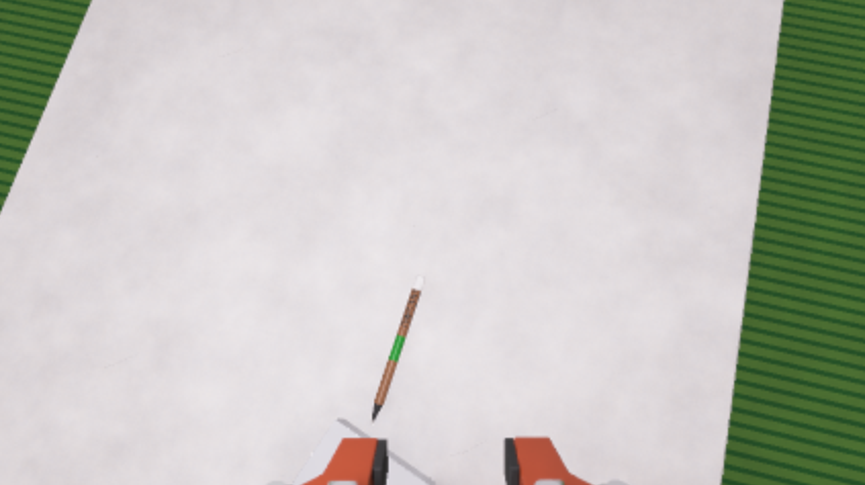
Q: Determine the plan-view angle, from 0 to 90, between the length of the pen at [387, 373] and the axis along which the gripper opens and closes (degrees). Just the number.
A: 72
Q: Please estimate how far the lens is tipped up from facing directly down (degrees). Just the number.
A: 16
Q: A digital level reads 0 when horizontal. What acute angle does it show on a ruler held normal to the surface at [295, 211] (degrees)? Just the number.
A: 90
